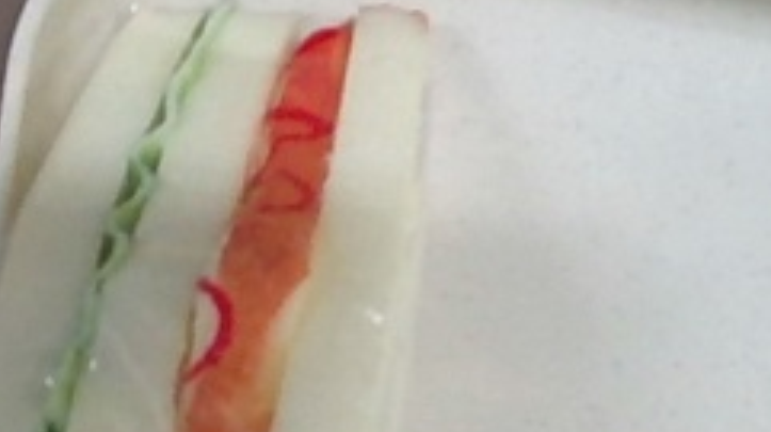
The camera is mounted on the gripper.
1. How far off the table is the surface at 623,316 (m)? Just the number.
0.000
